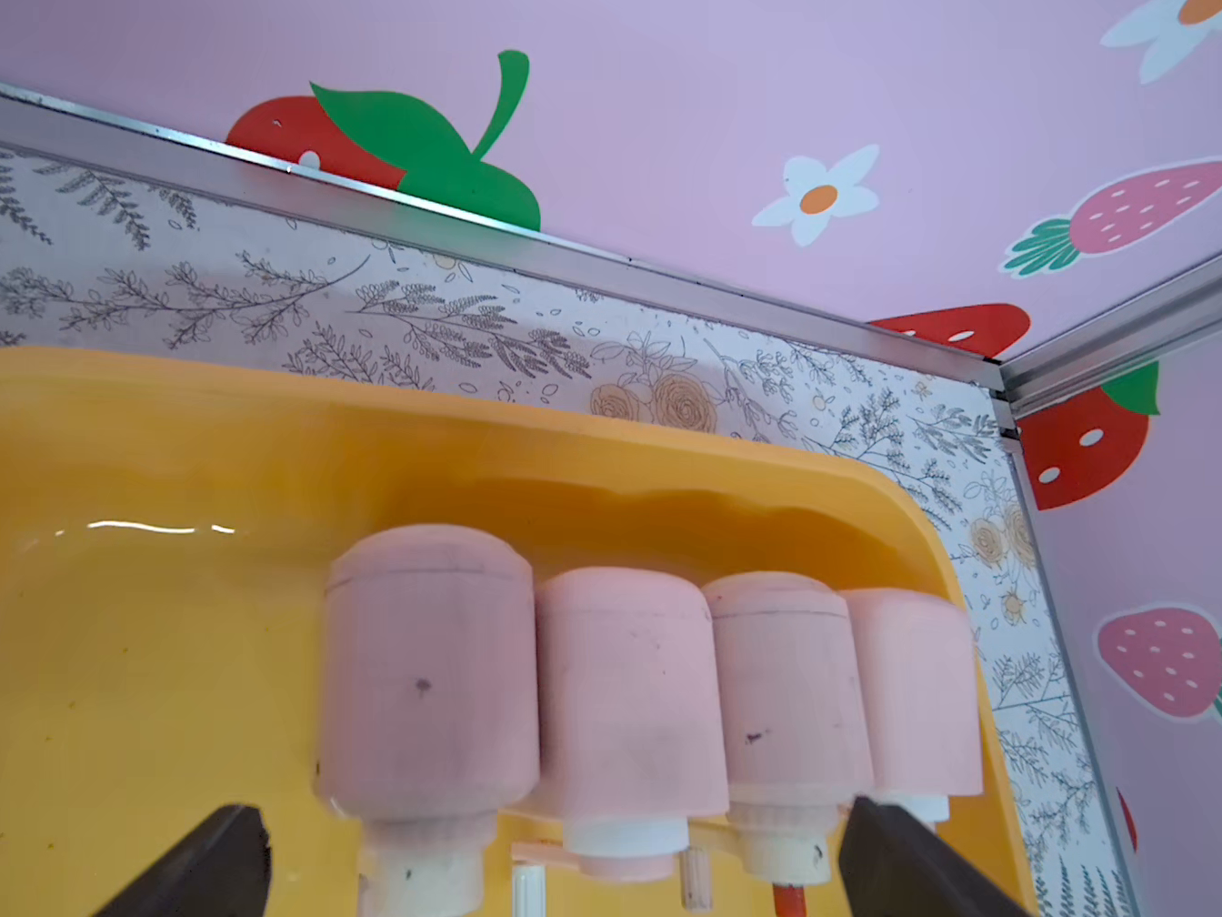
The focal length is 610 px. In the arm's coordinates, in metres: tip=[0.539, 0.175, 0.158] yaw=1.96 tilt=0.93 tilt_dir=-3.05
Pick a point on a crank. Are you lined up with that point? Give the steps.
Crank: at (529, 902)
Going straight down, the gripper lands at: (469, 826)
Offset right in the picture ≈ 0.037 m
Offset up in the picture ≈ -0.025 m
Picture right, in the arm's axes = (cos(yaw), sin(yaw)) = (cos(1.96), sin(1.96)) = (-0.379, 0.925)
Picture up, in the arm's axes = (-sin(yaw), cos(yaw)) = (-0.925, -0.379)
Move = offset right * picture right + offset up * picture up = 0.037 * (-0.379, 0.925) + (-0.025) * (-0.925, -0.379) = (0.009, 0.044) m
Target = tip + move = (0.539, 0.175) + (0.009, 0.044) = (0.548, 0.219) m
Distance to move = sqrt(0.009^2 + 0.044^2) = 0.045 m
Lined up (within 0.02 m)? 0.045 >= 0.02, so no
